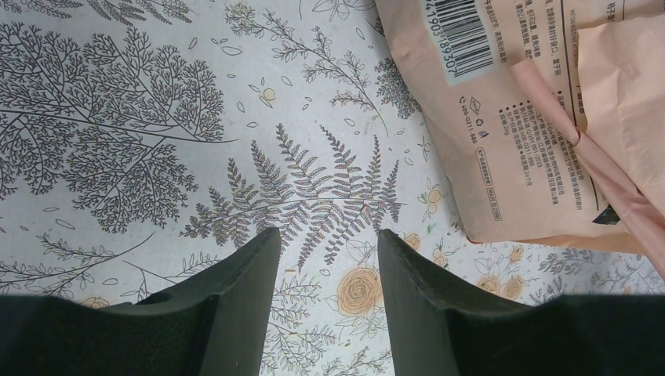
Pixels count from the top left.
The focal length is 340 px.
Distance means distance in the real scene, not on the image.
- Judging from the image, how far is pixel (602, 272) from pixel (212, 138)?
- 19.3 in.
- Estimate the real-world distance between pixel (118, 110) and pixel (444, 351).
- 7.5 in.
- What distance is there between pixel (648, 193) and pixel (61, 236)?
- 12.9 in.
